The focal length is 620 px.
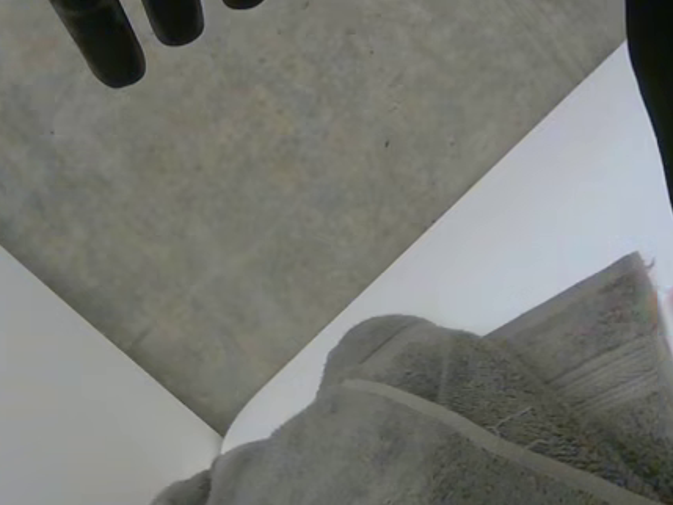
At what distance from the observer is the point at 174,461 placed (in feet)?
1.909

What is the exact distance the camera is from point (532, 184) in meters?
0.546

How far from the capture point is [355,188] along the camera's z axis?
0.664m

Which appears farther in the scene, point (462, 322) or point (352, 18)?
point (352, 18)

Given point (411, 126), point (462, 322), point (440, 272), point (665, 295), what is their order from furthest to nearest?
point (411, 126), point (440, 272), point (462, 322), point (665, 295)

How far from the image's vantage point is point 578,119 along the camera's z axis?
579 millimetres

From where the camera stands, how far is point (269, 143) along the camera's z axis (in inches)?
25.37

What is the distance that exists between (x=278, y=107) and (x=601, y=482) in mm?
496

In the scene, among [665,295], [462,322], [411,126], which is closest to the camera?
[665,295]

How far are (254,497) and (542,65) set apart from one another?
0.517 meters

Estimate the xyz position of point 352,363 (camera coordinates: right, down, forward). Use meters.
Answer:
(0.013, 0.091, 0.514)

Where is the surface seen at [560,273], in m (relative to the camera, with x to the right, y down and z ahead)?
(0.145, 0.014, 0.394)

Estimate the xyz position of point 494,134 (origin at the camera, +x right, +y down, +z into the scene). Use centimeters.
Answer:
(17.4, -13.1, 66.6)

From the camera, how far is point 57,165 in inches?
24.75

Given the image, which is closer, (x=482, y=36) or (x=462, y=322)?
(x=462, y=322)

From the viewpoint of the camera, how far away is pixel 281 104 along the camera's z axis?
2.087ft

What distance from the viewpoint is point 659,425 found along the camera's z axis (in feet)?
0.820

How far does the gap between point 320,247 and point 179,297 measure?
0.161 m

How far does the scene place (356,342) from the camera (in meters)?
0.529

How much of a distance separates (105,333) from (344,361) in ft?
0.953

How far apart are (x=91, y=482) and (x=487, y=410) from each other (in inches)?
12.46

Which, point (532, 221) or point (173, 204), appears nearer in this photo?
point (532, 221)

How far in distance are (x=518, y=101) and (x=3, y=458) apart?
57.0 cm
